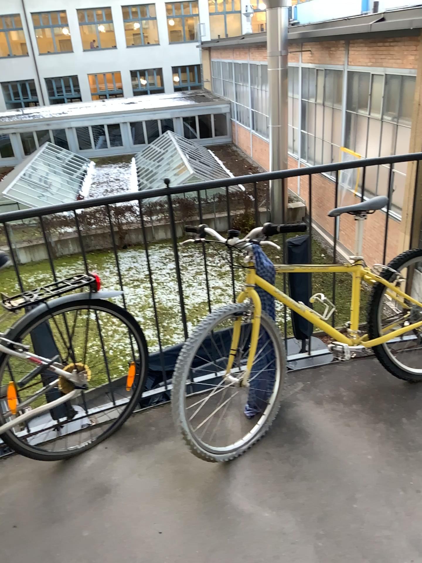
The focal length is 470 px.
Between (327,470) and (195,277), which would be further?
(195,277)

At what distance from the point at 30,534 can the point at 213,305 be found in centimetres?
107

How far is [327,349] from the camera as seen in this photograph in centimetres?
244

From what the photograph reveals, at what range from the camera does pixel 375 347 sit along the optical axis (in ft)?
7.05

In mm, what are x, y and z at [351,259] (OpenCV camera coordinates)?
(659, -74, 2178)

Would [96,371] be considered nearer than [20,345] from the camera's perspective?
No

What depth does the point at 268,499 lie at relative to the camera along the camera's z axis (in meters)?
1.71

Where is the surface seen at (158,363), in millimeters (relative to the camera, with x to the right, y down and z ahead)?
(-244, 412, 2203)

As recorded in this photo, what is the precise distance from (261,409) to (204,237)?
836 mm

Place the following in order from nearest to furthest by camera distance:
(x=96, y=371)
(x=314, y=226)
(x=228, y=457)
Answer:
(x=228, y=457) < (x=96, y=371) < (x=314, y=226)

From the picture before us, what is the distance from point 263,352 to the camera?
216 cm

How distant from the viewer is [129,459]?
75.8 inches

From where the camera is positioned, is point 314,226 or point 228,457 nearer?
point 228,457

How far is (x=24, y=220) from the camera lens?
1.77m

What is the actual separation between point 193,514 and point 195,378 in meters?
0.63

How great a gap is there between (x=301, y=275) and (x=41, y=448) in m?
1.38

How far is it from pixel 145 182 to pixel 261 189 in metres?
0.50

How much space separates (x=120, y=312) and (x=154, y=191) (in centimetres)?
52

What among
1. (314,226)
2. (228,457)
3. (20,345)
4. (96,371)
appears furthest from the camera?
(314,226)

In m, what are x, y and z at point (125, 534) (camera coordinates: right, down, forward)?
(-0.30, 0.90, 1.63)

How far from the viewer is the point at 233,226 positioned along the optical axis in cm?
189

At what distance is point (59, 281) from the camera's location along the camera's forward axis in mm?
1854

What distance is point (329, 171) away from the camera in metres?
2.11
